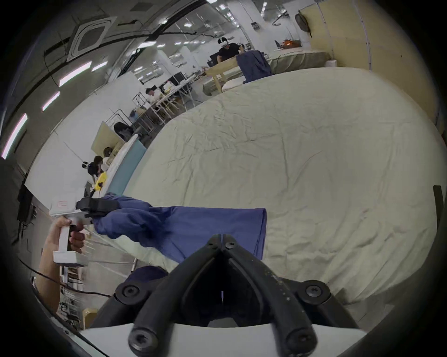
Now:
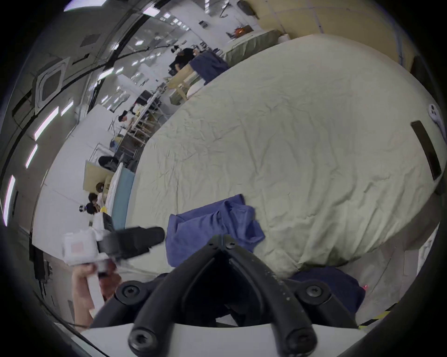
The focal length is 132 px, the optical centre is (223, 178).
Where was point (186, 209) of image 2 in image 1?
[194, 204]
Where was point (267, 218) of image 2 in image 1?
[288, 243]
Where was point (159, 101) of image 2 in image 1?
[190, 87]
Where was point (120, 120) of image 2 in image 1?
[147, 93]
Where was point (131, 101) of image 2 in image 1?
[163, 79]
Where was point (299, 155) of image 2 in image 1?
[335, 186]
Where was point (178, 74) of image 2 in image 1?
[219, 65]
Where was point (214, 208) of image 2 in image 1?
[229, 214]
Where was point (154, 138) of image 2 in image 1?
[178, 119]
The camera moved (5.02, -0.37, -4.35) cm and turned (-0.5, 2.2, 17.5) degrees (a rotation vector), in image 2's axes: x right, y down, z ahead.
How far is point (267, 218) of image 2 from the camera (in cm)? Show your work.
In image 1: (288, 243)
Lens distortion: too large to triangulate
Depth by eye ≈ 25.2 cm
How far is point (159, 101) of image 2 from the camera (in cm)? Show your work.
In image 1: (190, 87)
Lens distortion: too large to triangulate
Depth by eye ≈ 573.1 cm
